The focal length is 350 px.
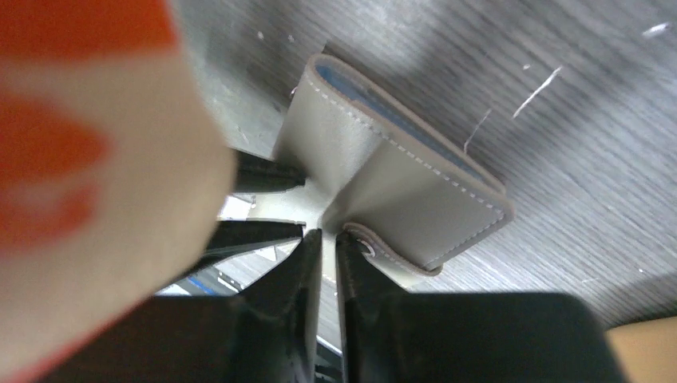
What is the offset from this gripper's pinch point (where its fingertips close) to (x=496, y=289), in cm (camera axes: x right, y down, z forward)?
(7.6, 2.4, 0.5)

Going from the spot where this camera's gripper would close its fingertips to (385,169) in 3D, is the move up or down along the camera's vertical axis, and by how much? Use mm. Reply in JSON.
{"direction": "up", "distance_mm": 26}

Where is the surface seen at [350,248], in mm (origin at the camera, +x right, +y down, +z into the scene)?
(6, 18, 119)

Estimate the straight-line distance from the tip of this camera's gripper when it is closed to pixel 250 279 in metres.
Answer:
0.154

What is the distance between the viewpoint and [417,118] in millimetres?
110

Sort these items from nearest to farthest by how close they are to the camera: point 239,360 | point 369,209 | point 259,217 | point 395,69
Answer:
point 239,360
point 395,69
point 369,209
point 259,217

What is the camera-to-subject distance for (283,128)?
0.405 feet

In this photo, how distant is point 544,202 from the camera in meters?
0.112

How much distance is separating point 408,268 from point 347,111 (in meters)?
0.066

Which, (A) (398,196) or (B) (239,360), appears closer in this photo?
(B) (239,360)

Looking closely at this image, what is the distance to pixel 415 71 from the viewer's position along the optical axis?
10.0cm

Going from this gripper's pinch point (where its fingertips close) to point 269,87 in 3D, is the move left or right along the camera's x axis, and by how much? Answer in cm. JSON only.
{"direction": "left", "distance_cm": 2.1}

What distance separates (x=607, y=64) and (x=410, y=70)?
4.7 cm

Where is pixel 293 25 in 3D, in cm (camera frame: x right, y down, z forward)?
(-1.3, -5.3, 10.7)

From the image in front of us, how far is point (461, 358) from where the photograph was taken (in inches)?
1.20

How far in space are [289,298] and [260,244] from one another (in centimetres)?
4.4

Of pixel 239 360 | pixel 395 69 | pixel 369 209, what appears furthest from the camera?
pixel 369 209

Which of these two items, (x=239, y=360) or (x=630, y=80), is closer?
(x=239, y=360)

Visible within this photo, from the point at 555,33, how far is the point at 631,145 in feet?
0.122

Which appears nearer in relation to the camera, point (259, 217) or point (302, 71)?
point (302, 71)

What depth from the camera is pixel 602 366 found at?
0.099 ft

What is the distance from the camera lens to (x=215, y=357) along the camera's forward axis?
0.105 ft

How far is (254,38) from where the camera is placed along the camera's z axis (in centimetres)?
11.6

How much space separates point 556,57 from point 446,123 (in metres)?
0.033

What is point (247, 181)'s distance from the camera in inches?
4.69

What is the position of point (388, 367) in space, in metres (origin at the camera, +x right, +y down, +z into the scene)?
(0.006, 0.019, 0.038)

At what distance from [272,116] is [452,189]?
76 millimetres
